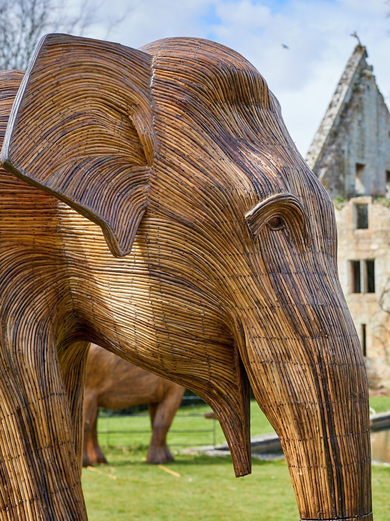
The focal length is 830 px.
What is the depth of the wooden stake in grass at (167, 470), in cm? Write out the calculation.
Opposite edges: (157, 465), (180, 477)
True span ≈ 27.8 cm
Apparent span = √((180 − 157)² + (477 − 465)²) = 26 px
Distance = focal length × true span ÷ apparent span = 830 × 27.8 ÷ 26 = 887.5 cm
